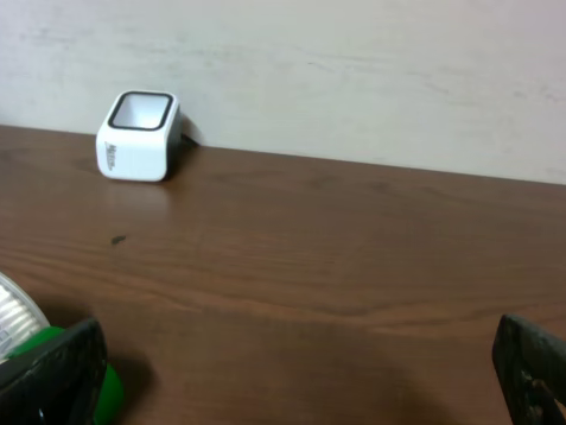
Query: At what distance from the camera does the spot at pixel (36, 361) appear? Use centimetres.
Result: 7.3 centimetres
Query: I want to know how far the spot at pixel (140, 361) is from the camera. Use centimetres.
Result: 27.9 centimetres
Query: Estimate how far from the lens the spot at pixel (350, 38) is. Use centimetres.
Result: 52.2 centimetres
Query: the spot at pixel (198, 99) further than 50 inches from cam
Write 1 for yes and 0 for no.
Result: 0
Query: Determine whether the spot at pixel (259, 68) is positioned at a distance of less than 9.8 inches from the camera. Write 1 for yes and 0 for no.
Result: 0
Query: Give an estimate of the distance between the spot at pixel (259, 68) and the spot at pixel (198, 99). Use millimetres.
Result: 106 millimetres
